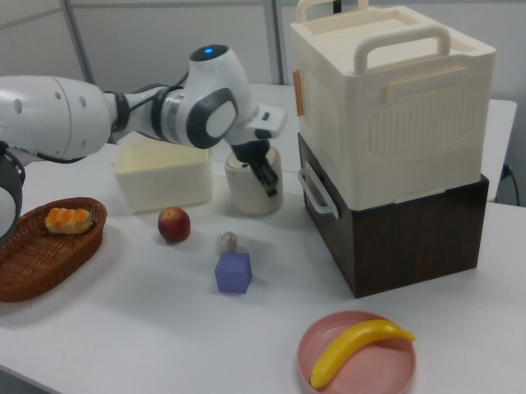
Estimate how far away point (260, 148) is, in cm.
95.4
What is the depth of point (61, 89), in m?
0.620
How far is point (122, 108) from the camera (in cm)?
81.4
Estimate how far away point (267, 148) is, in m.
0.969
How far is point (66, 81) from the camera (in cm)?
63.5
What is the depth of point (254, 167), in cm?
99.7
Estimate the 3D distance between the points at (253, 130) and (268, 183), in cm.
12.6
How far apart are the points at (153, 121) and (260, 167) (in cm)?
23.3
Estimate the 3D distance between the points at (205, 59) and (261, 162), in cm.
24.2
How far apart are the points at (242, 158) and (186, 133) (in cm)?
18.3
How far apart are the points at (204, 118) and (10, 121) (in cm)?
30.4
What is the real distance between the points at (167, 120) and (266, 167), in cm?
24.0
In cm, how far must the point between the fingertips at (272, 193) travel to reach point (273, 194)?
1.9
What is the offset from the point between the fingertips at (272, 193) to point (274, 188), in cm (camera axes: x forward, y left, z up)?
-2.7, -0.3, 1.0
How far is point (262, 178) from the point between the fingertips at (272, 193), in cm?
6.9
